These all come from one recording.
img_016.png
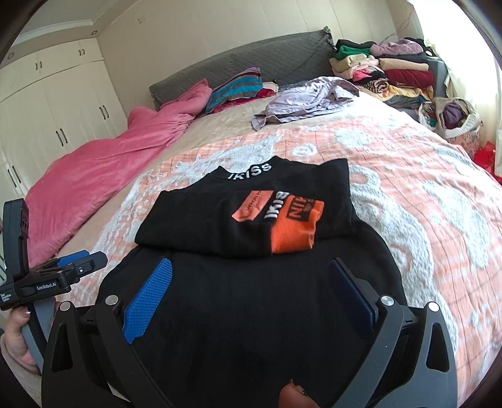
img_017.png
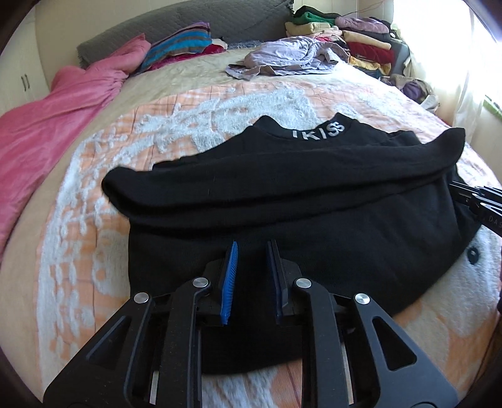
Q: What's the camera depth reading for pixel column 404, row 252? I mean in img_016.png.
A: 0.154 m
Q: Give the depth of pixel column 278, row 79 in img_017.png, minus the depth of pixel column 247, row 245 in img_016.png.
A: 0.250 m
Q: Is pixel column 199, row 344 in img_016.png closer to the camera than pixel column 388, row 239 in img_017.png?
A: No
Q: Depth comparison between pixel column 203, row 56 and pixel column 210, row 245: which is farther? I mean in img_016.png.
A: Pixel column 203, row 56
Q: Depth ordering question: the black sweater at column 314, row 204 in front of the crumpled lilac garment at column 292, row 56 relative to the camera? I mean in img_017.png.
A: Yes
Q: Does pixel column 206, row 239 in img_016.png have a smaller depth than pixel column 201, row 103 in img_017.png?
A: Yes
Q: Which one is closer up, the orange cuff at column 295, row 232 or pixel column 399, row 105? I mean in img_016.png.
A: The orange cuff at column 295, row 232
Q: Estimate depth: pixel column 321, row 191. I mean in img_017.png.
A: 0.138 m
